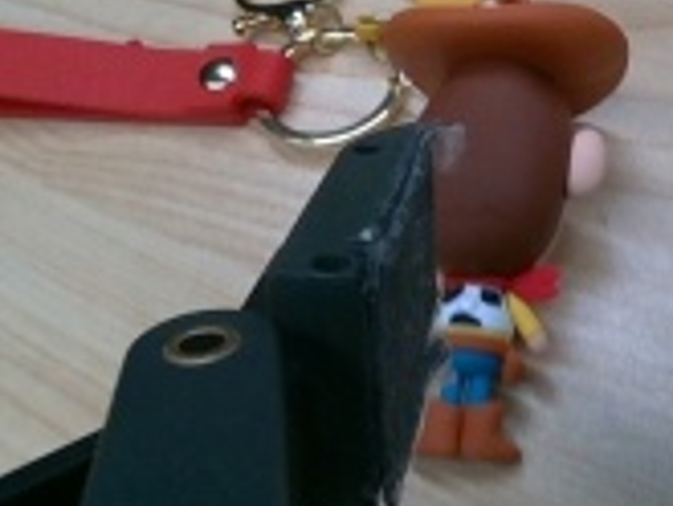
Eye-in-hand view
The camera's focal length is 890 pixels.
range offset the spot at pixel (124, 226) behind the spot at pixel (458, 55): 3.8 cm
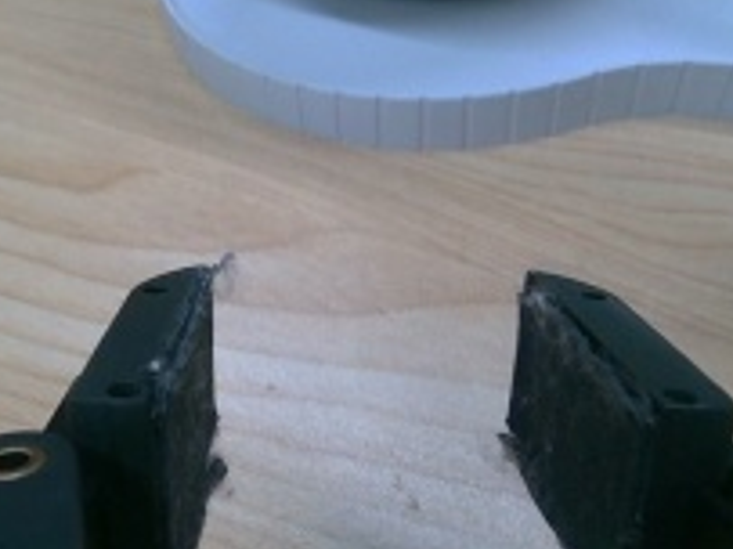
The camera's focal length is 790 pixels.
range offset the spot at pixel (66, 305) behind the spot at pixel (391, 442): 2.5 cm
